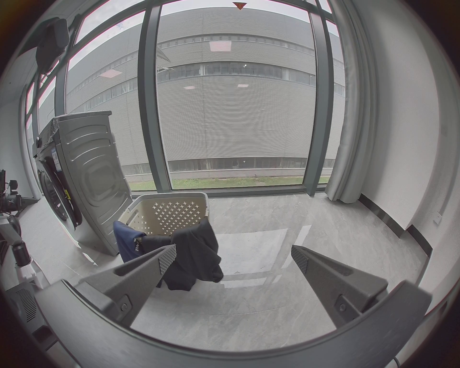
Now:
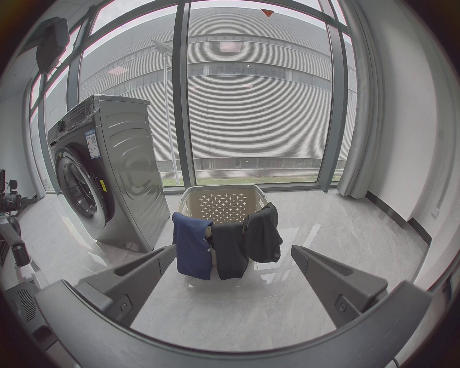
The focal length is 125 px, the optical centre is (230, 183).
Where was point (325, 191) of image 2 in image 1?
[312, 195]
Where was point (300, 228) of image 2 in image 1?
[271, 239]
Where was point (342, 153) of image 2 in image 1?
[330, 153]
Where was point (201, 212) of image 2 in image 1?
[157, 219]
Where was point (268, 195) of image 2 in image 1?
[244, 200]
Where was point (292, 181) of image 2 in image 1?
[273, 184]
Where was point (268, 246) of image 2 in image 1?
[199, 265]
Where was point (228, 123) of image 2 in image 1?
[198, 124]
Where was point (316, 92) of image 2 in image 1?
[297, 85]
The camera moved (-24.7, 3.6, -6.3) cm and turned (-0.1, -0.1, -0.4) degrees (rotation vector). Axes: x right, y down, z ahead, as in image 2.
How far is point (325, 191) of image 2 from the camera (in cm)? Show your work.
Same point in image 1: (312, 195)
Lens distortion: too large to triangulate
Estimated depth ≈ 122.3 cm
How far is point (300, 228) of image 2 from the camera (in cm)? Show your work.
Same point in image 1: (271, 239)
Lens distortion: too large to triangulate
Estimated depth ≈ 79.4 cm
